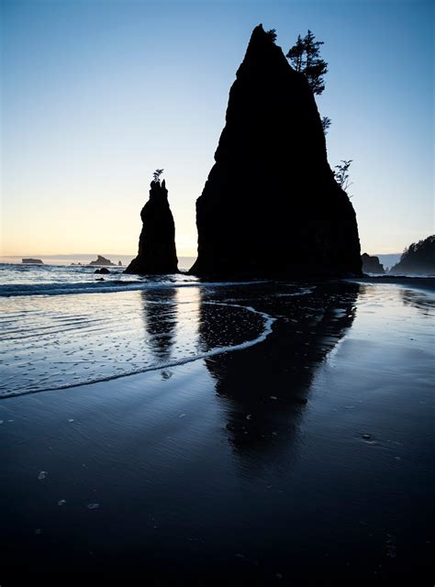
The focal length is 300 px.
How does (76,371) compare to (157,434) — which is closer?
(157,434)

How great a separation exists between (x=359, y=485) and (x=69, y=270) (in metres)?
68.1

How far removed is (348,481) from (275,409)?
1.15 m

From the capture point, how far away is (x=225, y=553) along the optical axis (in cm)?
147

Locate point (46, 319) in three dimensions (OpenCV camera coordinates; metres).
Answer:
(-4.64, 0.71, 8.16)

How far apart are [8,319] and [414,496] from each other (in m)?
9.21

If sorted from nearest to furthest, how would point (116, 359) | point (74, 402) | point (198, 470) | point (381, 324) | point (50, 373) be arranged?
point (198, 470), point (74, 402), point (50, 373), point (116, 359), point (381, 324)

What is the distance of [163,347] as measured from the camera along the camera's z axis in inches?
219

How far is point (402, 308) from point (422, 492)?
10.9m

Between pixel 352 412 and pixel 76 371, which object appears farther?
pixel 76 371

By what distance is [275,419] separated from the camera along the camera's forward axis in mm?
2896

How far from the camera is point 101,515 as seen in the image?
5.57 feet

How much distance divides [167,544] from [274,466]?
93 centimetres

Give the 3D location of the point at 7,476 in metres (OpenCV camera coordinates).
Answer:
(-1.42, 1.24, 2.03)

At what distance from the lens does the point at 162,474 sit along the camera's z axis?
2.07m

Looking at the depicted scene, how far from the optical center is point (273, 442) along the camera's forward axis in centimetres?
248

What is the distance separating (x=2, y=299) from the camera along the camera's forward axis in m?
13.0

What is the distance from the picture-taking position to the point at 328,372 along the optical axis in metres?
4.22

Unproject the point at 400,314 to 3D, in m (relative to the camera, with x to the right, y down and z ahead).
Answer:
(5.97, 0.67, 9.81)

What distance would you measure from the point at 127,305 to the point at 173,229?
5425 cm

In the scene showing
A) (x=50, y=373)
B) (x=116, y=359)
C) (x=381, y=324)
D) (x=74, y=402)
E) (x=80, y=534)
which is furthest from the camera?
(x=381, y=324)

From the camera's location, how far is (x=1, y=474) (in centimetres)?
205
